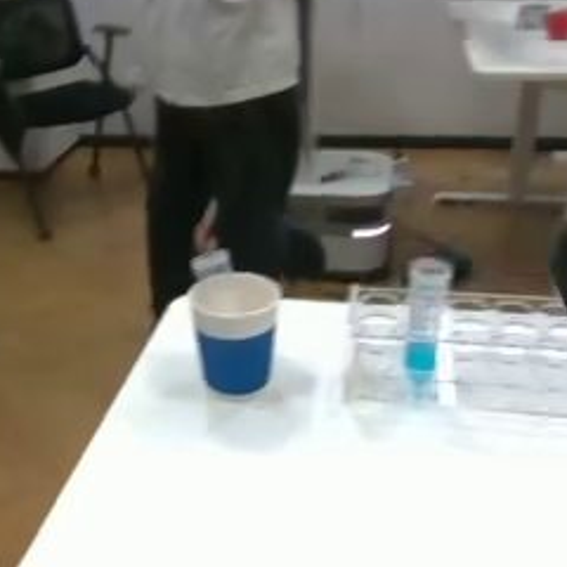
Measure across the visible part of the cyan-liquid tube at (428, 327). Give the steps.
Actual size ≈ 9.8 cm
Endpoints: (427, 374), (431, 258)
Apparent size = sqrt((431 - 427)^2 + (374 - 258)^2) = 116 px
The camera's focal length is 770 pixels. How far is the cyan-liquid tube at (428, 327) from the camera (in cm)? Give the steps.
Distance = focal length * actual size / apparent size = 770 * 9.8 / 116 = 65.1 cm
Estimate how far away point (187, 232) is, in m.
1.881
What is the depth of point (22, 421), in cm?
182.2
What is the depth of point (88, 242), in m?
2.752
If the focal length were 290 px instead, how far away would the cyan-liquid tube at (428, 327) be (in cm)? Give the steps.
Distance = focal length * actual size / apparent size = 290 * 9.8 / 116 = 24.5 cm
